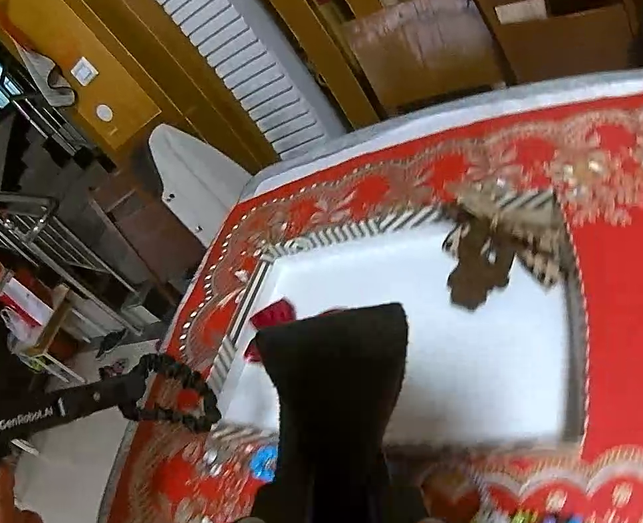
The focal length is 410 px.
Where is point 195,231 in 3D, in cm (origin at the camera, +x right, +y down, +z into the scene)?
(-36.1, -9.6, 113.7)

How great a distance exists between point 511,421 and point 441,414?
53 mm

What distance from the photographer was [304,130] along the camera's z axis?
1253 mm

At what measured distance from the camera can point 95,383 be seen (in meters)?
0.217

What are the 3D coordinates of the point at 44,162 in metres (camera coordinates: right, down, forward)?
(-2.634, -1.094, 3.202)

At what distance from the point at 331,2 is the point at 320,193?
79.7 cm

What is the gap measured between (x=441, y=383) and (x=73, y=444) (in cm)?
254.1

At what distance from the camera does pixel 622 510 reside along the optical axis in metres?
0.158

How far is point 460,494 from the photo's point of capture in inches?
8.76

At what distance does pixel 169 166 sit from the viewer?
1.024m

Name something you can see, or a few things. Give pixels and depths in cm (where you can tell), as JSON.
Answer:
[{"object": "black scrunchie", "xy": [181, 403]}, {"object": "white box", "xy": [451, 368], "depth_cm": 29.2}]

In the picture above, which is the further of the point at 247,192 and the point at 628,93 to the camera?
the point at 247,192

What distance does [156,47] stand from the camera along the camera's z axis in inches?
41.06

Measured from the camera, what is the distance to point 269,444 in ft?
1.079

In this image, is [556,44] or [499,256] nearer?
[499,256]

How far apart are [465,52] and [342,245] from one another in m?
0.741

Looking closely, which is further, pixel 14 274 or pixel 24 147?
pixel 24 147

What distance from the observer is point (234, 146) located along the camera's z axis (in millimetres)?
1288
